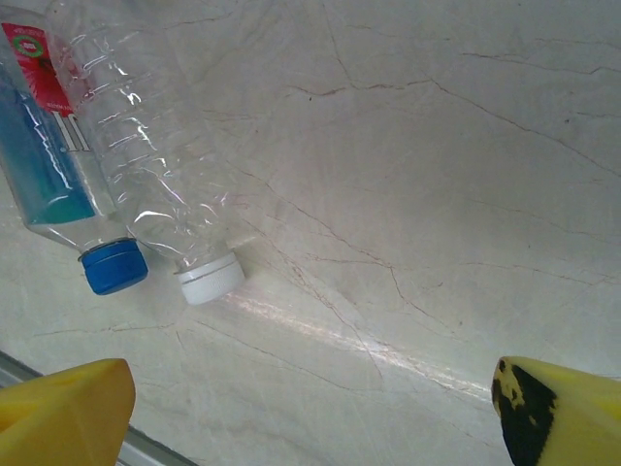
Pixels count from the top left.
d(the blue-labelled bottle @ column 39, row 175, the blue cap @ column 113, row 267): 6cm.
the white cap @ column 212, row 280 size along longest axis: 3cm.
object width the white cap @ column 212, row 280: 2cm.
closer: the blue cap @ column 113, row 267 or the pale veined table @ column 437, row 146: The pale veined table.
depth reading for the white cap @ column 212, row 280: 19cm.
